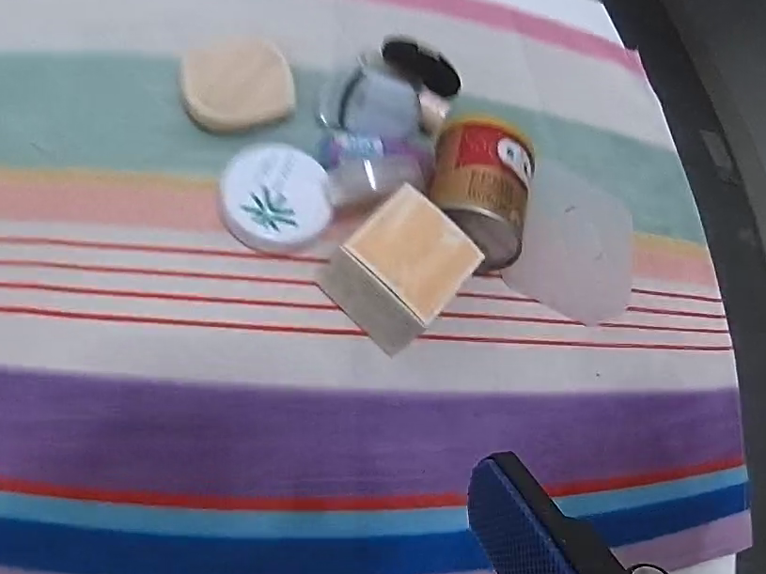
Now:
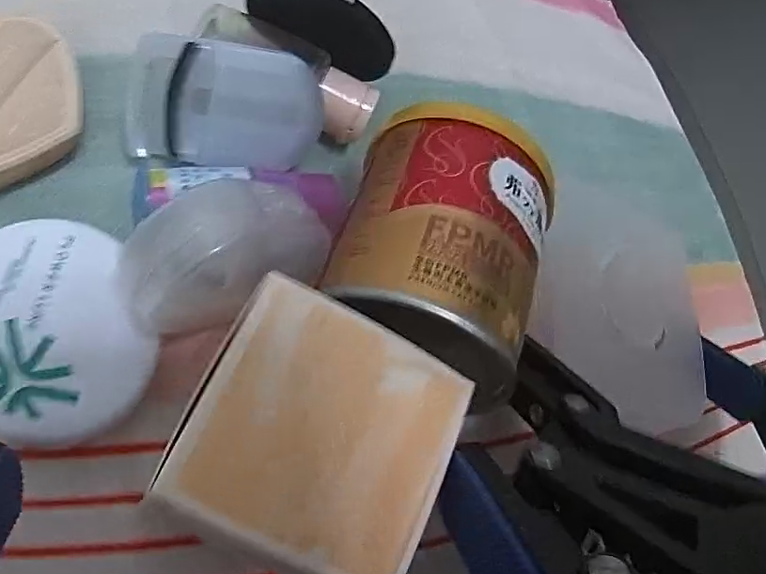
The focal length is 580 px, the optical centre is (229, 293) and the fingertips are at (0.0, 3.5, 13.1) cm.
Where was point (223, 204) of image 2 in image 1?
[370, 155]
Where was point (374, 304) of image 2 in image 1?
[448, 209]
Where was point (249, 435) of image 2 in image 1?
[384, 240]
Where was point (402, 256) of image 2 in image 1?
[461, 189]
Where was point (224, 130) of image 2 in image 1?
[370, 118]
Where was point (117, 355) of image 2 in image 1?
[316, 211]
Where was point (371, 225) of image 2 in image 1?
[446, 176]
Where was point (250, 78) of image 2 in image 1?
[385, 93]
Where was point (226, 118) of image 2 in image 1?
[371, 112]
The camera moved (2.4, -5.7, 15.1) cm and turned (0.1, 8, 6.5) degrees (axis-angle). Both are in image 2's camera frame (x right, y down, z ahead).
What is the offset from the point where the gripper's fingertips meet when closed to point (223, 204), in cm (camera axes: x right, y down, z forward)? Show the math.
Same point in image 1: (370, 155)
Lens distortion: too large to triangulate
Depth ~ 13.7 cm
Right of the camera = (x - centre x) * depth / focal length = (223 - 229) * 13.7 / 580 = -0.1 cm
Down from the camera = (y - centre y) * depth / focal length = (204 - 293) * 13.7 / 580 = -2.1 cm
From the fingertips = (right, down, depth) - fingertips = (-0.1, -2.1, 13.7) - (0.0, 3.5, 13.1) = (-0.1, -5.6, 0.6) cm
Would the fingertips close on that exact spot? no
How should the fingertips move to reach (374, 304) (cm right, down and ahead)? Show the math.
Same point in image 1: (448, 209)
Lens distortion: too large to triangulate
Depth ~ 11.8 cm
Right of the camera = (x - centre x) * depth / focal length = (374 - 229) * 11.8 / 580 = 3.0 cm
Down from the camera = (y - centre y) * depth / focal length = (304 - 293) * 11.8 / 580 = 0.2 cm
From the fingertips = (right, down, depth) - fingertips = (3.0, 0.2, 11.8) - (0.0, 3.5, 13.1) = (3.0, -3.3, -1.3) cm
Would the fingertips close on that exact spot? no
